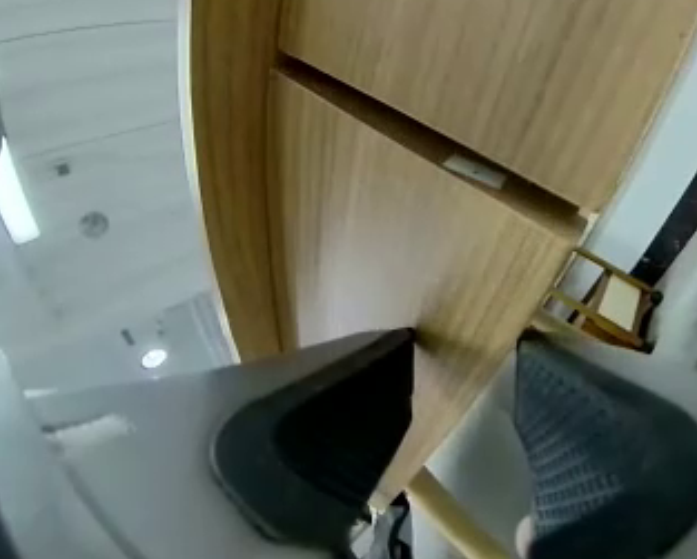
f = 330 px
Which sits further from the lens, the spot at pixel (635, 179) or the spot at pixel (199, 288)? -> The spot at pixel (199, 288)
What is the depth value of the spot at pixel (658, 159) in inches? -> Roughly 26.8 inches
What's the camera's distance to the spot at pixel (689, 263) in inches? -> Roughly 26.6 inches
